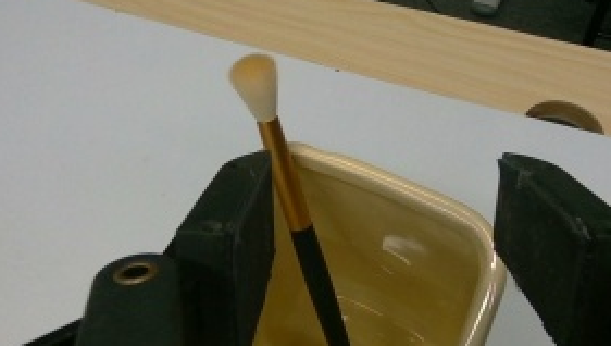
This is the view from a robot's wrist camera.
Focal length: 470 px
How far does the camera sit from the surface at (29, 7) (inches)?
Roughly 16.4 inches from the viewpoint.
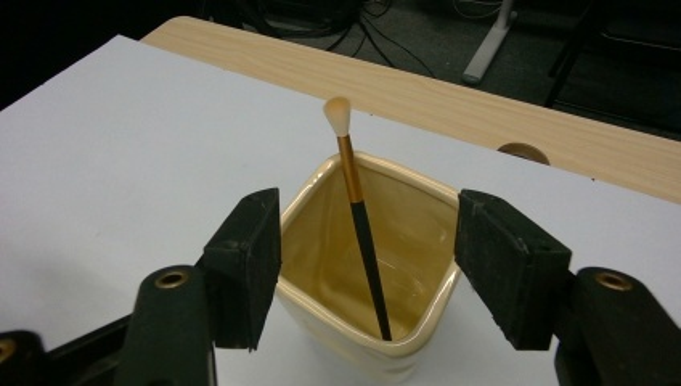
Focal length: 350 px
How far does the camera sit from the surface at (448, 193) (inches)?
Roughly 6.3 inches from the viewpoint.
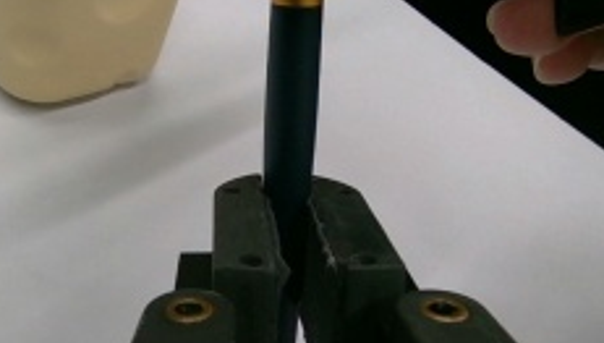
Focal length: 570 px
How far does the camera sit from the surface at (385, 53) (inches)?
Roughly 16.2 inches from the viewpoint.
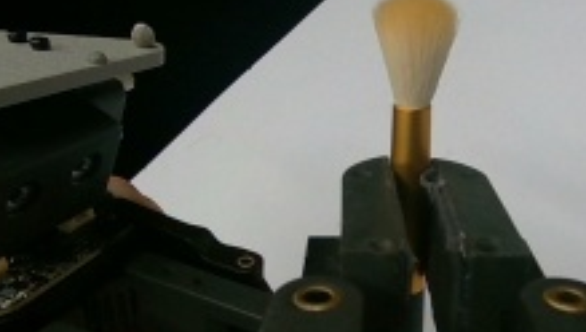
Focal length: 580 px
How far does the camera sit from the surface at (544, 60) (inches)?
Roughly 13.1 inches from the viewpoint.
